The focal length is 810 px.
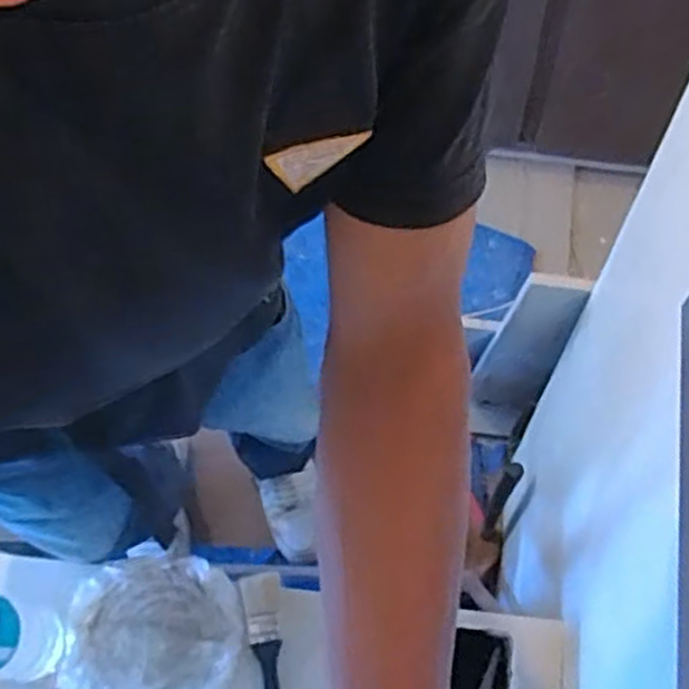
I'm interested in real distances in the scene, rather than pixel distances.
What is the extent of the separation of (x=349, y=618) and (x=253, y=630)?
604mm

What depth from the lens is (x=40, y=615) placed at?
3.006ft

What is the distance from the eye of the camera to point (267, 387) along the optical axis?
0.729 metres

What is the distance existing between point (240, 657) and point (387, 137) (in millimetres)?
732

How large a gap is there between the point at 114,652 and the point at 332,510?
0.651 meters

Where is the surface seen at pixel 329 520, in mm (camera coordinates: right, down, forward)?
(-6, 79, 366)

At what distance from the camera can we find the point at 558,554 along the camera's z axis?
3.146ft

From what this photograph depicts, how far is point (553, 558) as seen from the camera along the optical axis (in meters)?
0.967

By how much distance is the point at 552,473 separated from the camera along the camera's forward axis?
101.2 cm

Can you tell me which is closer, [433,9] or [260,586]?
[433,9]

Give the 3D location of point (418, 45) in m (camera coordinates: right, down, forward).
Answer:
(0.026, -0.105, 0.281)

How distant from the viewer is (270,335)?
66.5 centimetres

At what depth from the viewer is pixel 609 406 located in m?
0.760

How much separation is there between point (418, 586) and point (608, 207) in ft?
5.969

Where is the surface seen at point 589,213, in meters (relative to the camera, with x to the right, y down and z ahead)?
(0.629, -0.336, 2.027)

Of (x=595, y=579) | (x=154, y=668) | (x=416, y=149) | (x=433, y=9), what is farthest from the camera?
(x=154, y=668)

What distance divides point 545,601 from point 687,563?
2.153 ft

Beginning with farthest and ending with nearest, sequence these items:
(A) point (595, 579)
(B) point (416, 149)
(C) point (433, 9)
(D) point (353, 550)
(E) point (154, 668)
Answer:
(E) point (154, 668), (A) point (595, 579), (D) point (353, 550), (B) point (416, 149), (C) point (433, 9)

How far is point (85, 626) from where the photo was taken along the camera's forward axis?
92.4 cm

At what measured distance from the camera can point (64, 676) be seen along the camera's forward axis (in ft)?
2.981

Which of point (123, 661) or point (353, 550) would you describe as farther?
point (123, 661)

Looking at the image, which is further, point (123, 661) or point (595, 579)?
point (123, 661)

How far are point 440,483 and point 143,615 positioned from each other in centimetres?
66.5
